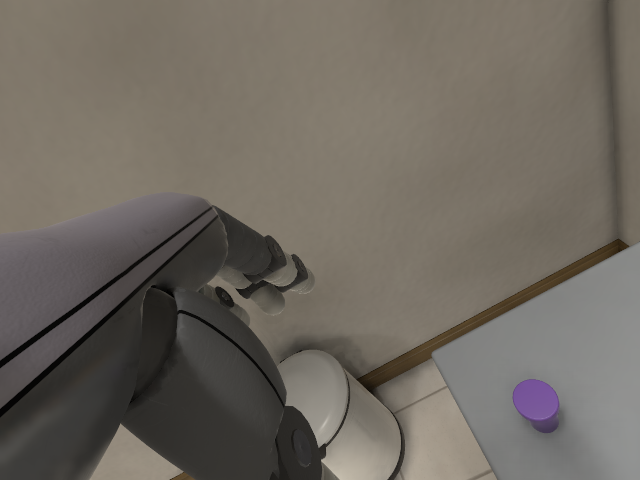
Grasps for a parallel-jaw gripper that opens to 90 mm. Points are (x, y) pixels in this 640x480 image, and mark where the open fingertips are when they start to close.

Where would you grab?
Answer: [[504, 423], [582, 407]]

